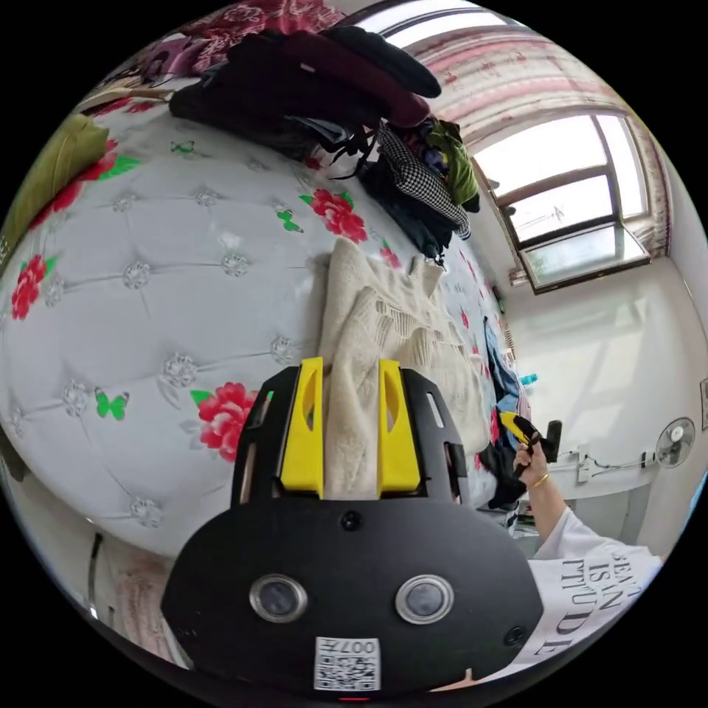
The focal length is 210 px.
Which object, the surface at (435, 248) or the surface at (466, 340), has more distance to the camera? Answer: My answer is the surface at (466, 340).
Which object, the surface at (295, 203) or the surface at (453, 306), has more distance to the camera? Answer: My answer is the surface at (453, 306).
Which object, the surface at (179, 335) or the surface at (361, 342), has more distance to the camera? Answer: My answer is the surface at (361, 342).
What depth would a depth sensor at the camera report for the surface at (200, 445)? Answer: Roughly 220 mm.
